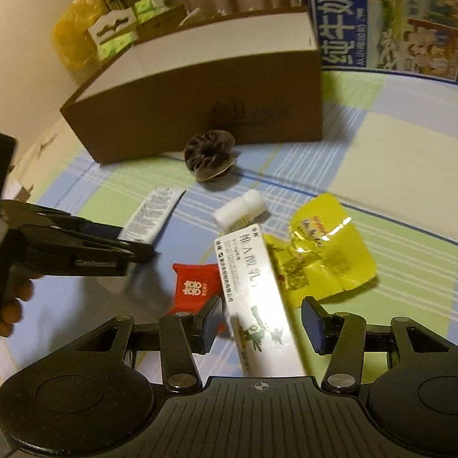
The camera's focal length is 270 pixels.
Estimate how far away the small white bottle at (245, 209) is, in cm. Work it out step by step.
Actual span ≈ 4.8 cm
Endpoints: (218, 225), (263, 199)
Span in pixels = √((263 - 218)² + (225 - 199)²) = 52 px
Depth = focal length × actual span / span in pixels = 270 × 4.8 / 52 = 24.9 cm
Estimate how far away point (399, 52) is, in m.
0.339
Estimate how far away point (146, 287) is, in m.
0.239
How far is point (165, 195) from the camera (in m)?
0.298
